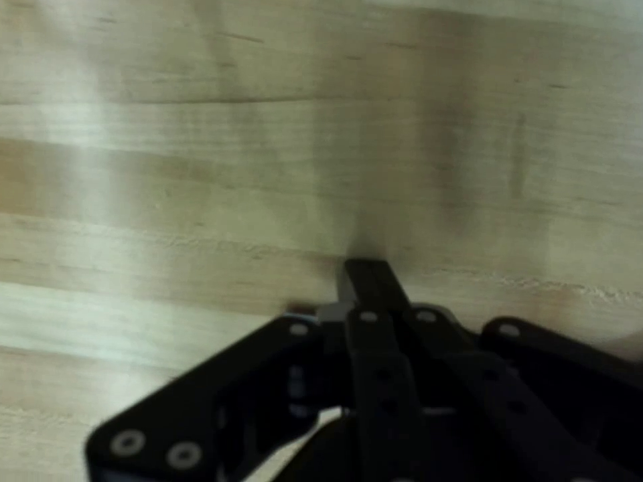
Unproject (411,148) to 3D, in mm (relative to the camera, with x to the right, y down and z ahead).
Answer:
(29, -30, 160)

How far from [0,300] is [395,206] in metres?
0.15

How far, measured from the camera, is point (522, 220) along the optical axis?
0.17m

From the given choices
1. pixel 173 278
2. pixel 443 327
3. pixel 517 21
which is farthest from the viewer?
pixel 173 278

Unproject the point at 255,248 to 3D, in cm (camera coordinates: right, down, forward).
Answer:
(-2.3, 0.3, 16.9)

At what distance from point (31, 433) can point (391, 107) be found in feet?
0.61

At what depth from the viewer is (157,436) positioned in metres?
0.08

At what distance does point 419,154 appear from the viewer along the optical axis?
0.16 metres

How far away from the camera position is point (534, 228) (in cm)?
16.8

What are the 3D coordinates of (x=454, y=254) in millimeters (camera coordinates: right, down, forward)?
(45, 5, 170)

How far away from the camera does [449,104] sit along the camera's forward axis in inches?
6.18

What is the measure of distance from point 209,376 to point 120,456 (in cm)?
2.5

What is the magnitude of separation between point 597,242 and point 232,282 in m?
0.12

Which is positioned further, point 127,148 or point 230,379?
point 127,148

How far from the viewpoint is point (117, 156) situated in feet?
0.52

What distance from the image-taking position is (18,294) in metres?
0.17

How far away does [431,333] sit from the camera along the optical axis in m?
0.12

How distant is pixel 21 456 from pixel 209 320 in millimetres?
102

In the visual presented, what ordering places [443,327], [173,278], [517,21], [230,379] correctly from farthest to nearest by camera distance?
[173,278]
[517,21]
[443,327]
[230,379]

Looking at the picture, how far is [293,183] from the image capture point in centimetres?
16.3

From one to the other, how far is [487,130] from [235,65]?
0.268 feet

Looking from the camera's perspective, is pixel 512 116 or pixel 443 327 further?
pixel 512 116
